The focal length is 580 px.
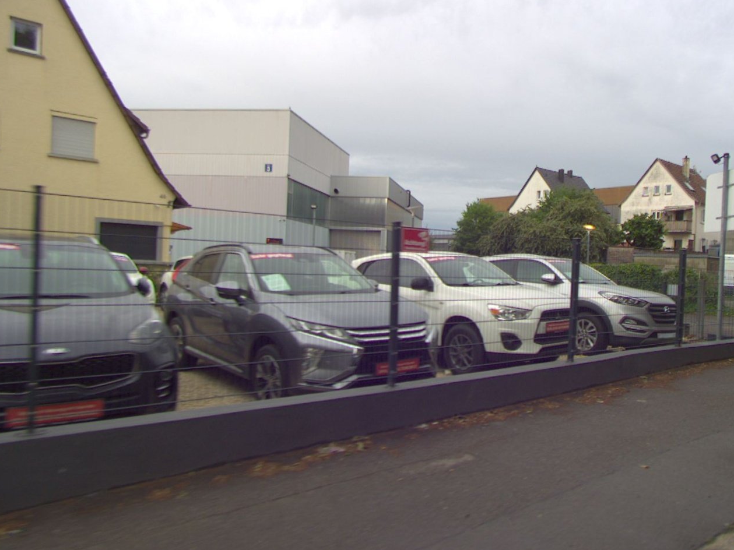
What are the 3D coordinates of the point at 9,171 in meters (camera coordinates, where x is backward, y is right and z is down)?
(-17.96, -10.45, -2.94)

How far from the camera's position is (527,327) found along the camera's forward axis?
6.86m

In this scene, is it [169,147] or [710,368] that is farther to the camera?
[169,147]

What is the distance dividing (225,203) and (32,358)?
4146 centimetres

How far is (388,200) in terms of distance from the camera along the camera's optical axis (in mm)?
53159

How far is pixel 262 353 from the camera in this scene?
19.5 feet

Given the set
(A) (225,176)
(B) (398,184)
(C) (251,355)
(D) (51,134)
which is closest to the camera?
(C) (251,355)

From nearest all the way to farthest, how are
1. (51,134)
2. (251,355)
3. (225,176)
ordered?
(251,355)
(51,134)
(225,176)

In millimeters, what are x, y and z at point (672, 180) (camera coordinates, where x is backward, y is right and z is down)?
(-56545, 31159, -9215)

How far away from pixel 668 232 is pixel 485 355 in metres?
46.8

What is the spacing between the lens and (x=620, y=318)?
8.31m

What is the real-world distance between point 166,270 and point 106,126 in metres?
17.8

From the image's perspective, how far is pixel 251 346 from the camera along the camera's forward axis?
20.0 ft

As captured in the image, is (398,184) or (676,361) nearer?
(676,361)

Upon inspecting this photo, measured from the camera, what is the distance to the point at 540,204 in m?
56.2

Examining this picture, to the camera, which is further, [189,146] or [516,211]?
[516,211]

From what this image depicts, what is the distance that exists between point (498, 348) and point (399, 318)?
1.88 meters

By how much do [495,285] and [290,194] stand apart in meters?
37.8

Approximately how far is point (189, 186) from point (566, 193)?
3428 cm

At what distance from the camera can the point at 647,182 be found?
5873 centimetres

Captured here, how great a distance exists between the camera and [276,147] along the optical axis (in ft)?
142

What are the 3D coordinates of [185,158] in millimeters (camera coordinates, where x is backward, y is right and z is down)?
(-44880, -13554, -8475)

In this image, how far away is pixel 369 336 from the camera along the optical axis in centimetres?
488
